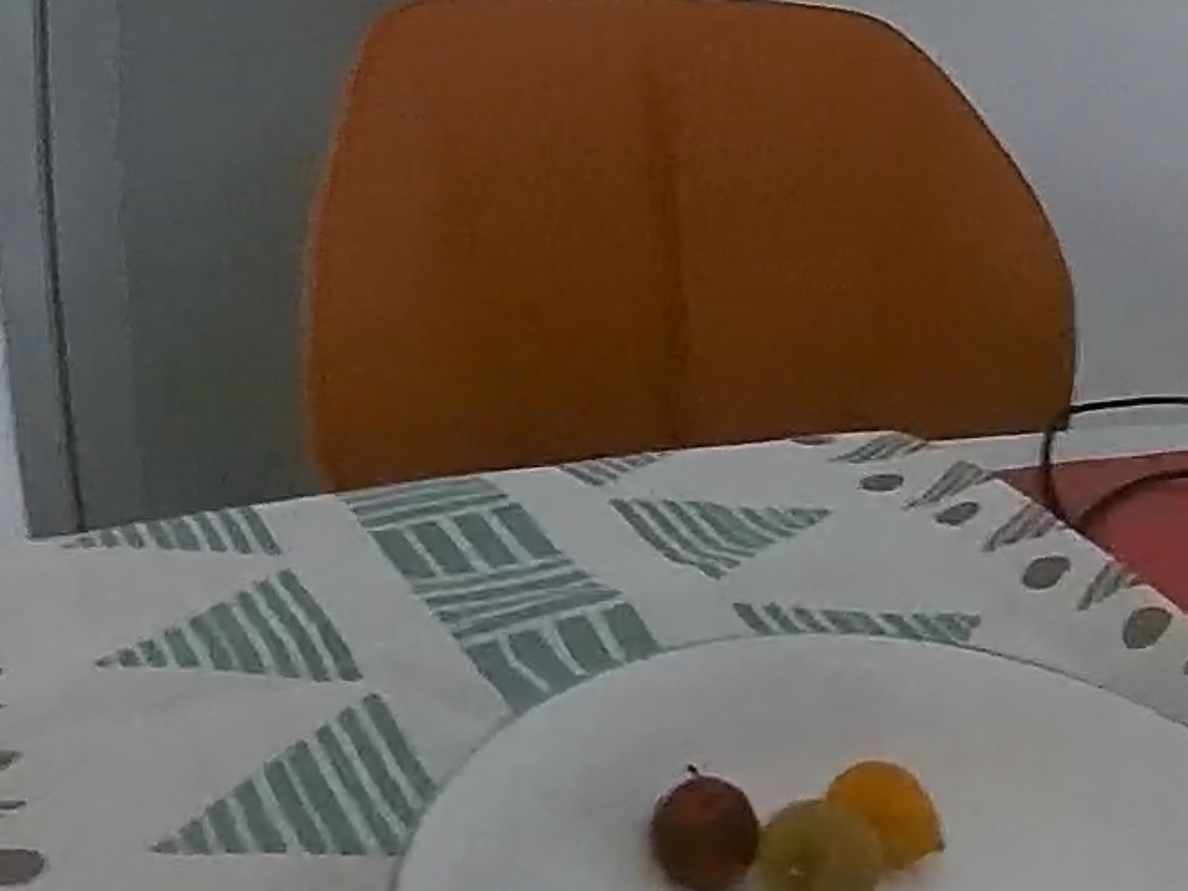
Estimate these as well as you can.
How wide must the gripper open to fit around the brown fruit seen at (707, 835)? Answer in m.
around 0.026 metres
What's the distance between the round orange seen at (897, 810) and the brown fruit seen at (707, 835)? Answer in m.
around 0.045 metres
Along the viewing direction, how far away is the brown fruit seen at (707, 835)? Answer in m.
around 0.300 metres
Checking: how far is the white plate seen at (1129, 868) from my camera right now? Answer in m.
around 0.306 metres
